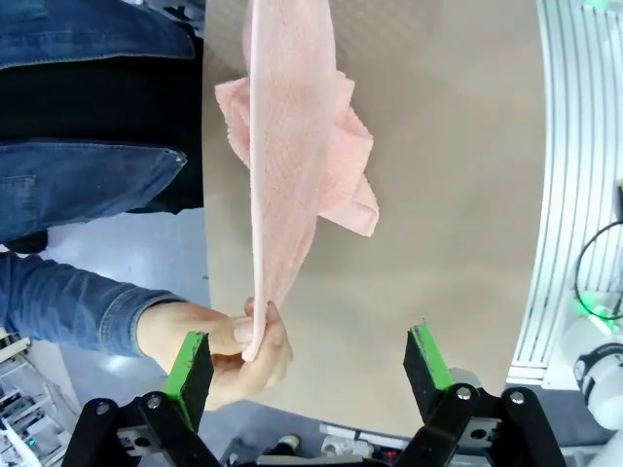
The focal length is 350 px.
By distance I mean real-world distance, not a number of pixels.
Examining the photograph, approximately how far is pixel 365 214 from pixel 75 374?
3511 mm

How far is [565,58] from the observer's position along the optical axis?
488 millimetres

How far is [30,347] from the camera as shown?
10.273 feet

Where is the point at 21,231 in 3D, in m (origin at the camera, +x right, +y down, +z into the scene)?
(-0.413, -0.011, 0.385)

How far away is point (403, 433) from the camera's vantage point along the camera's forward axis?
0.62m

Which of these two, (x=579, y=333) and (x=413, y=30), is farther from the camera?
(x=579, y=333)

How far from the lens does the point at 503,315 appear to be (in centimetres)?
51.3

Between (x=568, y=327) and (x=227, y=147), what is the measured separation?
2.569 ft

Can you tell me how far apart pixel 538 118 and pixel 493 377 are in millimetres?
443

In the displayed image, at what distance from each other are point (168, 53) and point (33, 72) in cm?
24.7

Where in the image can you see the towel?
(286, 176)

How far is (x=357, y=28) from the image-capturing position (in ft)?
1.62

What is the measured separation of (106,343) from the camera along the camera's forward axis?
1.090 ft

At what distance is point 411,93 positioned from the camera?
1.612 ft

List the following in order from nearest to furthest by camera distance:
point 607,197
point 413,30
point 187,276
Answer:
1. point 413,30
2. point 607,197
3. point 187,276

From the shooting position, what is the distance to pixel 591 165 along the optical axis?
519mm

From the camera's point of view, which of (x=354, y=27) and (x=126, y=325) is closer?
(x=126, y=325)

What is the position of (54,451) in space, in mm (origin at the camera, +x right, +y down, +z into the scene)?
(-3115, 2587, 2873)
